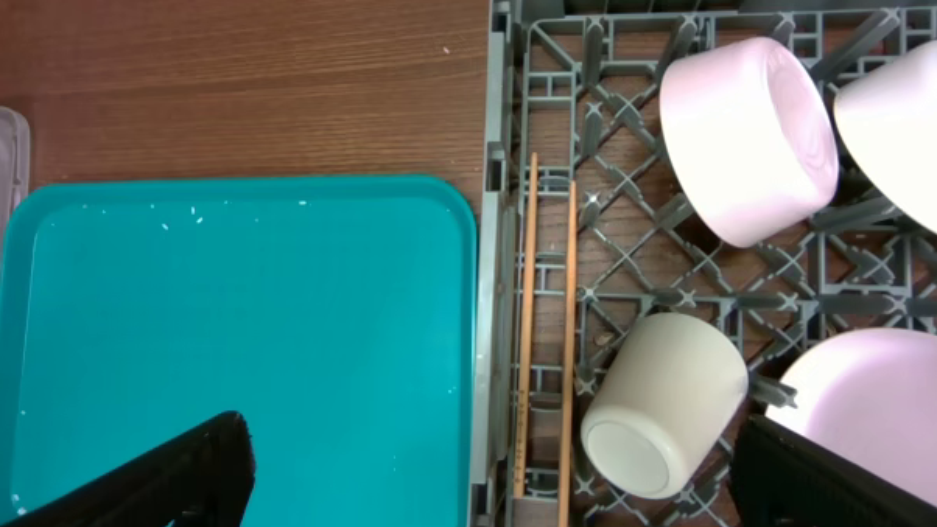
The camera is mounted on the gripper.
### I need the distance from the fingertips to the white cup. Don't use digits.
Eighteen centimetres

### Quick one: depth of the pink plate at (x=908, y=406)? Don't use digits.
Twenty-five centimetres

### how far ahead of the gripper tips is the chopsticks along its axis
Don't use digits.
Twenty-three centimetres

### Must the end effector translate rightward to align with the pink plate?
Yes

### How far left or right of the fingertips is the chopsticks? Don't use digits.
Right by five centimetres

